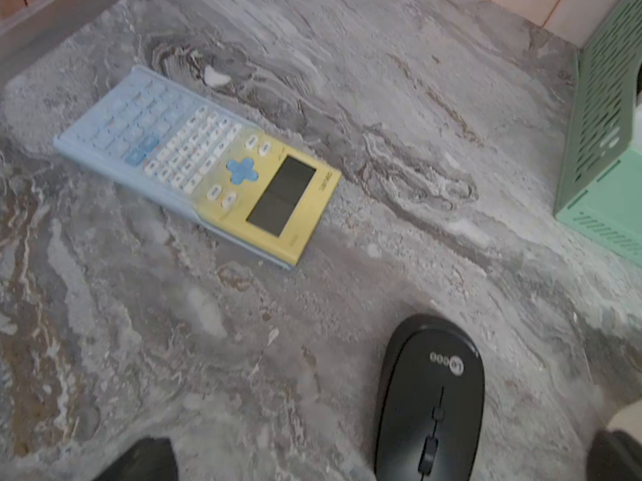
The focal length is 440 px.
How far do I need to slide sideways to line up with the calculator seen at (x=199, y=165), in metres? Probably 0.116 metres to the left.
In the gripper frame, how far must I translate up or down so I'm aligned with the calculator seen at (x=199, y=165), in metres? Go 0.021 metres down.
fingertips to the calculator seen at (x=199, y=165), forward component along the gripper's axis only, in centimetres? About 19.8 centimetres.
